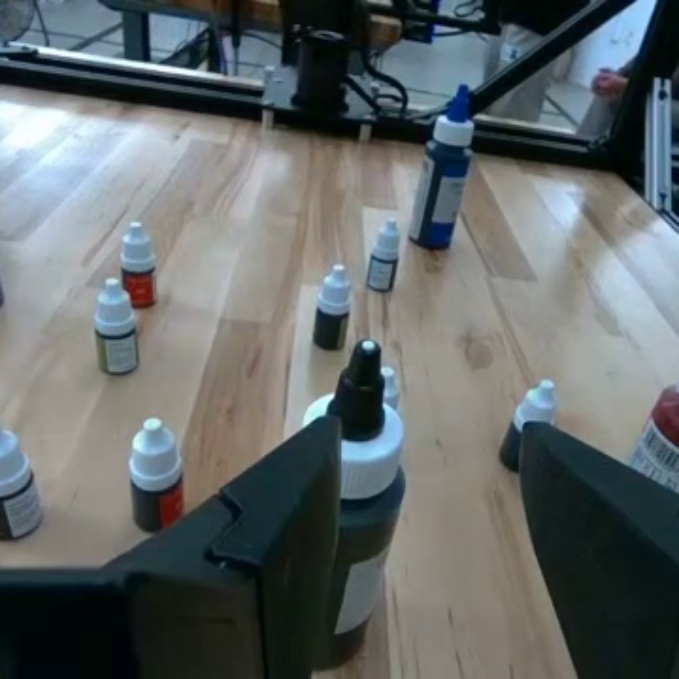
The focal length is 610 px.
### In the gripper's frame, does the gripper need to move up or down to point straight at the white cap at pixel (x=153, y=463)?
Down.

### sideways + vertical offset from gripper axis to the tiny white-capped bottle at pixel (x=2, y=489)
Left: 141 mm / down: 60 mm.

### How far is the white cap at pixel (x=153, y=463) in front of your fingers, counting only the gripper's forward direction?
About 90 mm.

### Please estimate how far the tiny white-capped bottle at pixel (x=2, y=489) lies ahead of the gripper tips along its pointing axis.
About 79 mm.

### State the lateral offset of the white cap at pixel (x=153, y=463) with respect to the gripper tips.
Left: 92 mm.

